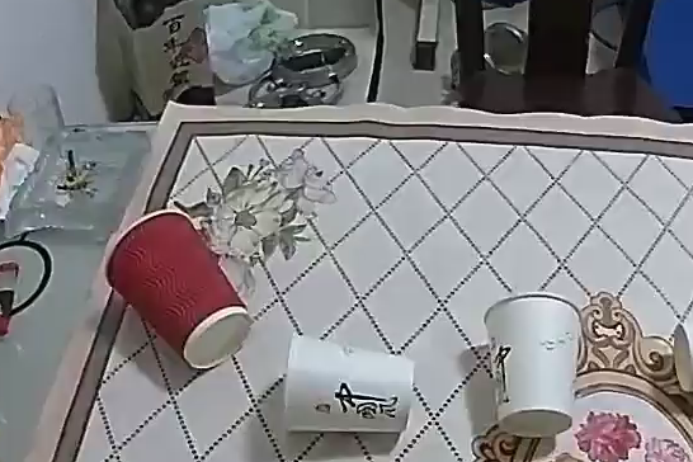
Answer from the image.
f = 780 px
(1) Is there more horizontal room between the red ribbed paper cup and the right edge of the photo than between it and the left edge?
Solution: yes
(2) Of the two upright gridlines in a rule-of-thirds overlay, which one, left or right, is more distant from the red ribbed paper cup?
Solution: right
